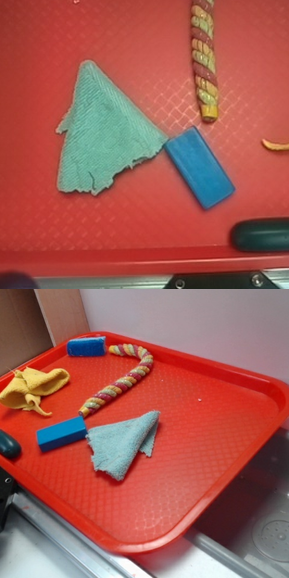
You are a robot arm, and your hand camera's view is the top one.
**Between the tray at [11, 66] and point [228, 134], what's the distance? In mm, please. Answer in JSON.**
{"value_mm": 190}

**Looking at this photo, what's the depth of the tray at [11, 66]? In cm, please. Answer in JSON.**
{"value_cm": 31.5}

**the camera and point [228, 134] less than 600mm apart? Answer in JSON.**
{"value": true}

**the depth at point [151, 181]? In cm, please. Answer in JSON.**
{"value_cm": 29.2}

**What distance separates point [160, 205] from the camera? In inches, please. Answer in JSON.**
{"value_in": 11.3}

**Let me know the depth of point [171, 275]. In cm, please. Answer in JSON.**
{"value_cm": 27.7}

